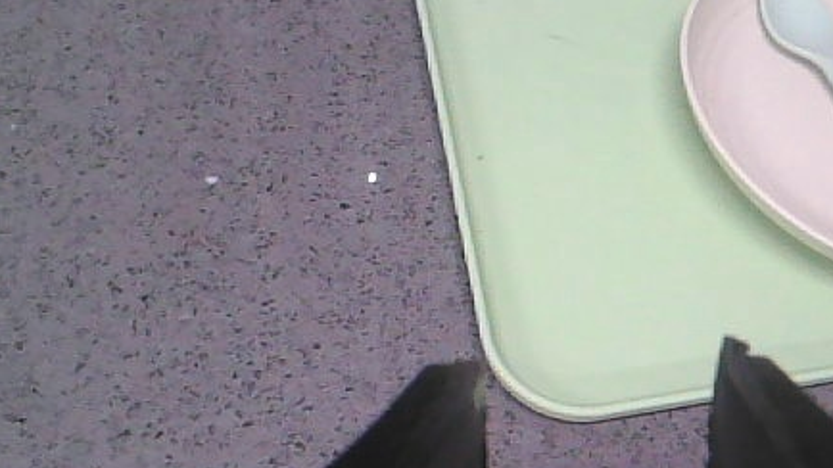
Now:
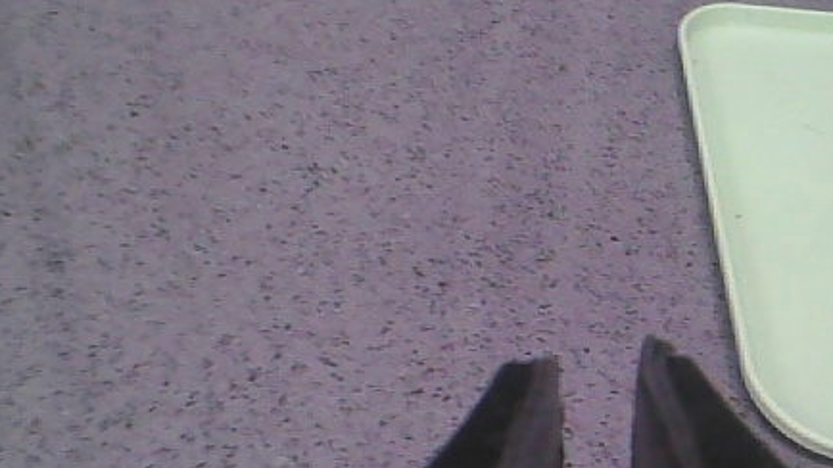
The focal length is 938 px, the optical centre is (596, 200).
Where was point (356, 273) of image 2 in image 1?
[41, 300]
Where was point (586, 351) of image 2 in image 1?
[316, 348]
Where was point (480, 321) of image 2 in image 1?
[192, 335]
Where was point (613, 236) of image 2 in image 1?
[342, 203]
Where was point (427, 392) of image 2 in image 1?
[137, 429]
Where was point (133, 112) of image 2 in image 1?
out of view
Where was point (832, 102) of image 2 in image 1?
[578, 2]
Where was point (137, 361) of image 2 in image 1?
out of view
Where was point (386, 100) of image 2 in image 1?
[62, 71]
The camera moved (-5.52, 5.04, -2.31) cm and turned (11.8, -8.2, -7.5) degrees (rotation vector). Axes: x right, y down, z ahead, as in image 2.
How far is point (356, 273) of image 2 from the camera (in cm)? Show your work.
Match in image 1: (41, 300)
Lens distortion: small
Corrected for the turn = (41, 300) rotated by (-11.8, 8.2, 7.5) degrees = (174, 424)
Shift in x = 174 − 356 = -182 px
Pixels from centre = 174 − 596 = -422 px
Depth = (focal length × move right − pixels from centre × move ahead) ÷ shift = (938 × (-5.52) − (-422) × (-2.31)) ÷ (-182) = (-5177.76 − 974.82) ÷ (-182) = -6152.58 ÷ (-182) = 33.8 cm
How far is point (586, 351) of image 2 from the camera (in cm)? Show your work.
Match in image 1: (316, 348)
Lens distortion: small
Corrected for the turn = (316, 348) rotated by (-11.8, 8.2, 7.5) degrees = (417, 516)
Shift in x = 417 − 586 = -169 px
Pixels from centre = 417 − 596 = -179 px
Depth = (focal length × move right − pixels from centre × move ahead) ÷ shift = (938 × (-5.52) − (-179) × (-2.31)) ÷ (-169) = (-5177.76 − 413.49) ÷ (-169) = -5591.25 ÷ (-169) = 33.1 cm
